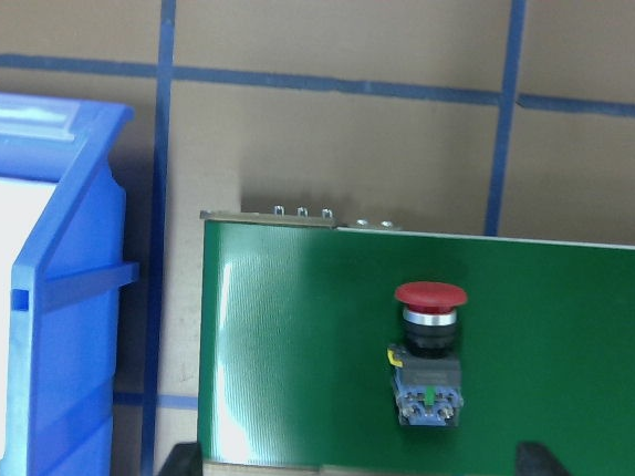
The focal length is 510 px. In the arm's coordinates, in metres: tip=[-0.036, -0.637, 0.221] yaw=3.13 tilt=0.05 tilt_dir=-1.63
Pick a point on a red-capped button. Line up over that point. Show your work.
Red-capped button: at (425, 298)
Going straight down, the gripper lands at: (346, 348)
Offset right in the image ≈ 0.045 m
Offset up in the image ≈ 0.031 m
Image right, in the arm's axes = (cos(yaw), sin(yaw)) = (cos(3.13), sin(3.13)) = (-1.000, 0.012)
Image up, in the arm's axes = (-sin(yaw), cos(yaw)) = (-0.012, -1.000)
Move = offset right × image right + offset up × image up = 0.045 × (-1.000, 0.012) + 0.031 × (-0.012, -1.000) = (-0.045, -0.030) m
Goal = tip + move = (-0.036, -0.637) + (-0.045, -0.030) = (-0.081, -0.667) m
Distance to move = √((-0.045)² + (-0.030)²) = 0.054 m
Lined up to begin with (within 0.02 m)? 0.054 ≥ 0.02, so no
